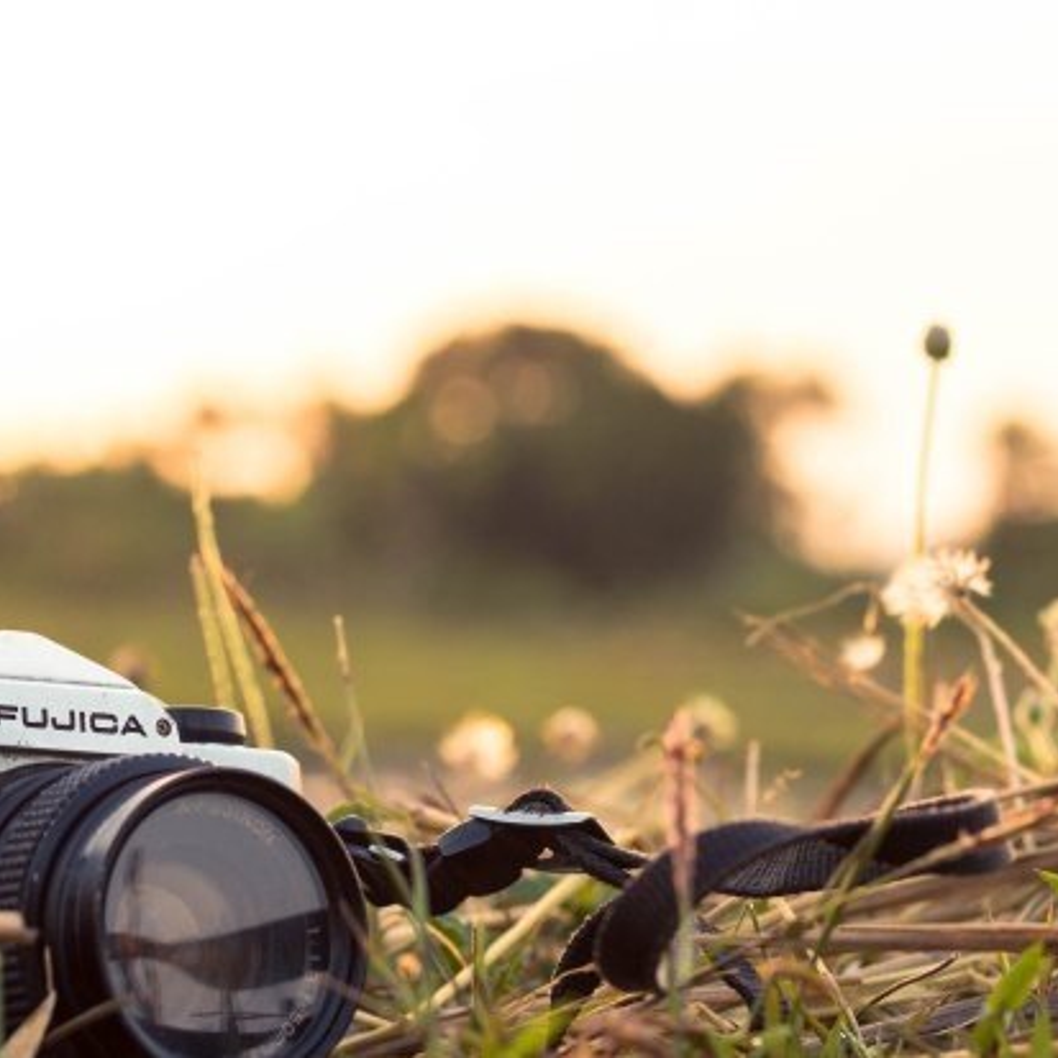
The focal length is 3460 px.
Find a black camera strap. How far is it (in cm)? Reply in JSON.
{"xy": [654, 882], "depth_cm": 56.4}
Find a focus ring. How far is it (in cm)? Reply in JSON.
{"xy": [37, 854], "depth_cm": 58.2}
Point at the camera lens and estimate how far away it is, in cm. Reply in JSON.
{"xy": [216, 928], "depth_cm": 59.7}
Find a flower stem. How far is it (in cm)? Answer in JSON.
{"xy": [920, 552], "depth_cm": 70.8}
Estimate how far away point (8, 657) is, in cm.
62.6
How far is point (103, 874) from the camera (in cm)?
57.4
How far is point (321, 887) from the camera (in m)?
0.61
